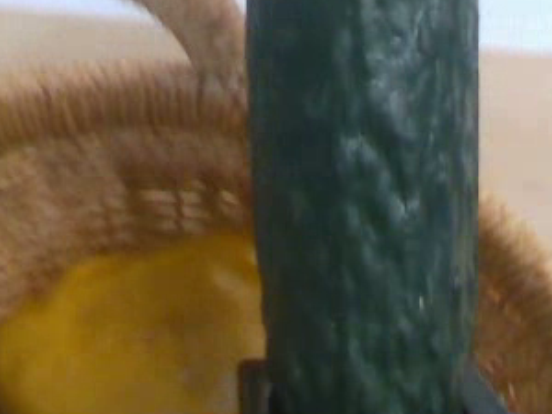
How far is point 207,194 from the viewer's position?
0.310 meters

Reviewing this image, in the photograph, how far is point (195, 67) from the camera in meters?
0.274

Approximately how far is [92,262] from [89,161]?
0.106 feet

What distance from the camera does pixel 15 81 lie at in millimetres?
288

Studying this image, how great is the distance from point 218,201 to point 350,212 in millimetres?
170

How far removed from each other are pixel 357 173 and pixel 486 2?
9.92 inches

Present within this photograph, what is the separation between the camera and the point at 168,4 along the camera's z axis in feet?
0.843

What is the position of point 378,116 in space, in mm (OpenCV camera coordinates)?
(13, -11, 140)

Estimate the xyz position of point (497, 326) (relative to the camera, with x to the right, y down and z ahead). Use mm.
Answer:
(52, 28, 270)

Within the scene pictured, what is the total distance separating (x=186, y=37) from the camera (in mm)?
265

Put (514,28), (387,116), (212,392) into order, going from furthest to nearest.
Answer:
(514,28)
(212,392)
(387,116)

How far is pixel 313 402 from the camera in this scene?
0.149 meters

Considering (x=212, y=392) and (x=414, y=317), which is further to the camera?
(x=212, y=392)

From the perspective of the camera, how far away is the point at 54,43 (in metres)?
0.380

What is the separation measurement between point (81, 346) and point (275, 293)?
13.7 cm

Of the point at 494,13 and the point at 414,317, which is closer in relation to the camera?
the point at 414,317

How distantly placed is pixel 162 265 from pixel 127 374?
0.097 ft

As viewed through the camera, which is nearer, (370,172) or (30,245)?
(370,172)

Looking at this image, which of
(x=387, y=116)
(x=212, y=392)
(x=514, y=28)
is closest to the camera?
(x=387, y=116)

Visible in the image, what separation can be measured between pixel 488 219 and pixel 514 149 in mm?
90

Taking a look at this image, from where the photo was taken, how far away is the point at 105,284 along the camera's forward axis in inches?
11.15

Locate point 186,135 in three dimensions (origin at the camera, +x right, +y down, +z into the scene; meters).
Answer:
(-0.024, -0.019, 0.296)

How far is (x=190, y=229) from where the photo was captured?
12.42 inches
